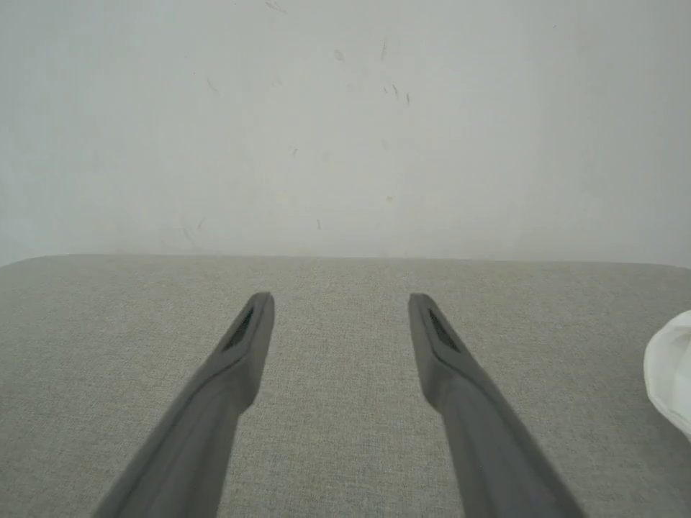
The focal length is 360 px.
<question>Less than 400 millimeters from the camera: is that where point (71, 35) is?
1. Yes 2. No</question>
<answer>2. No</answer>
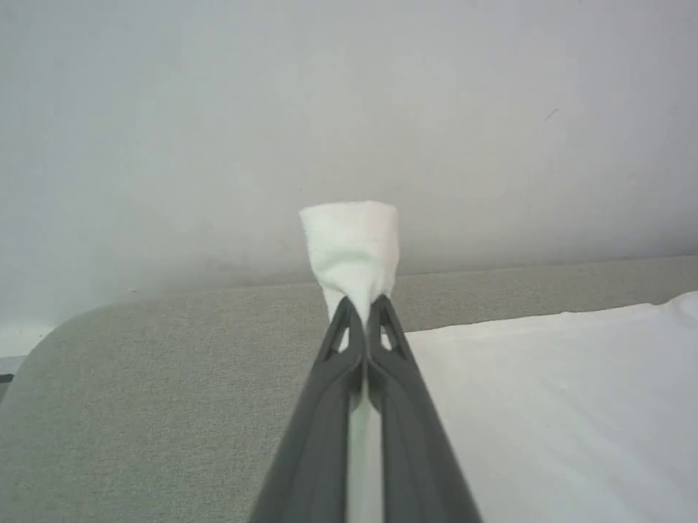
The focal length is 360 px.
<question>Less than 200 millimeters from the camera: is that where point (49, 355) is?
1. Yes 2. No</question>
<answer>2. No</answer>
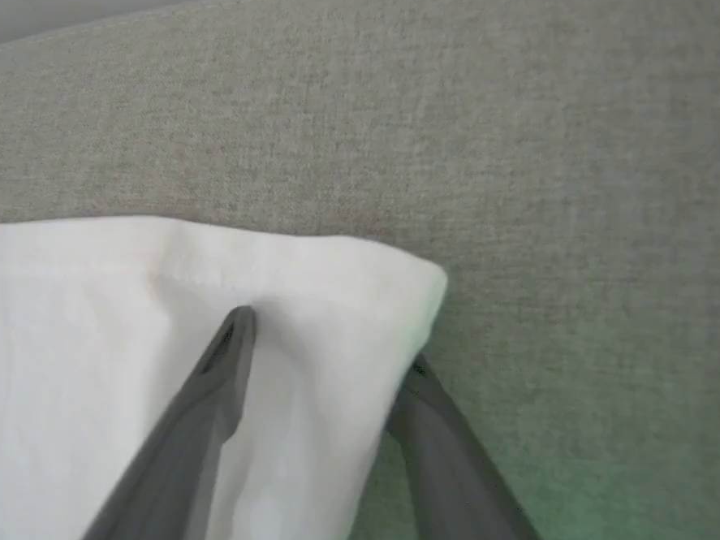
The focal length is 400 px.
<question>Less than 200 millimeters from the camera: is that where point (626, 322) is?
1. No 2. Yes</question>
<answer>2. Yes</answer>
